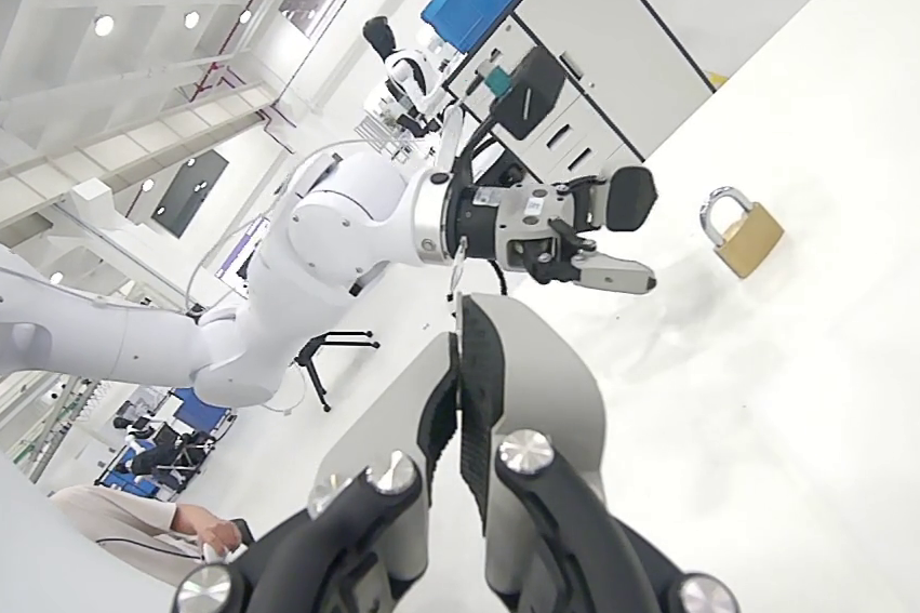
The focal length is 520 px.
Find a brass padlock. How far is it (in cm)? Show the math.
Pixel: (750, 239)
Edge pixels: (715, 249), (760, 204)
Apparent size = sqrt((760 - 715)**2 + (249 - 204)**2) = 64 px
Physical size ~ 4.1 cm
Distance = focal length * physical size / apparent size = 520 * 4.1 / 64 = 33.3 cm
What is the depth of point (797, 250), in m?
0.339
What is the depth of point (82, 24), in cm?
380.8
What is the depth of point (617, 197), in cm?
37.6
